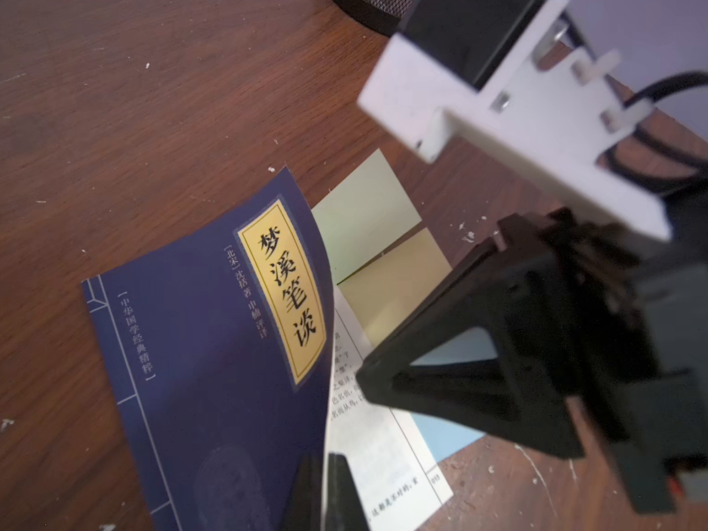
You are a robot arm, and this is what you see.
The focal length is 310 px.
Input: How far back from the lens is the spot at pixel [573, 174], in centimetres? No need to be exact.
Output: approximately 9 cm
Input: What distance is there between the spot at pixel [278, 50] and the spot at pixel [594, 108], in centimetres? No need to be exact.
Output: approximately 27 cm
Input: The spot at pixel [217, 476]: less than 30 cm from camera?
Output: yes
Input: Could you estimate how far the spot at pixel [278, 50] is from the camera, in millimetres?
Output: approximately 286 mm
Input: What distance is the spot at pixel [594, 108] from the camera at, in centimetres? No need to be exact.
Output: approximately 10 cm
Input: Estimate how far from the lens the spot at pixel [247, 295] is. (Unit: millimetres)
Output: approximately 180 mm
